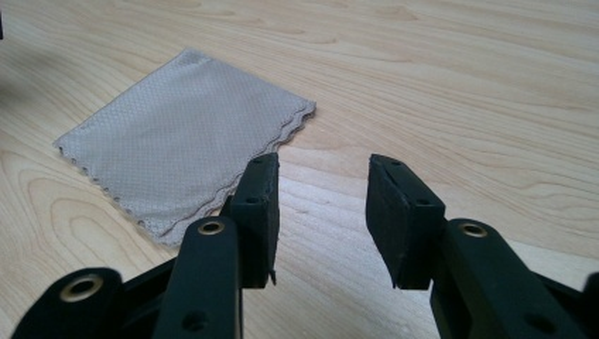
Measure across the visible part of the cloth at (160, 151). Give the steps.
Physical size ≈ 12.8 cm
Edges: (113, 198), (241, 72)
Size in pixels = √((241 − 113)² + (198 − 72)²) = 180 px
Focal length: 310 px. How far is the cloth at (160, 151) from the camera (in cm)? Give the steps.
Depth = focal length × physical size ÷ size in pixels = 310 × 12.8 ÷ 180 = 22.0 cm
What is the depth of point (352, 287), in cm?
13.7
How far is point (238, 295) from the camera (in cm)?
5.4
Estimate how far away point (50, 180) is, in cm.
19.4
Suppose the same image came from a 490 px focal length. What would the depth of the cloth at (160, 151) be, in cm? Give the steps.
Depth = focal length × physical size ÷ size in pixels = 490 × 12.8 ÷ 180 = 34.8 cm
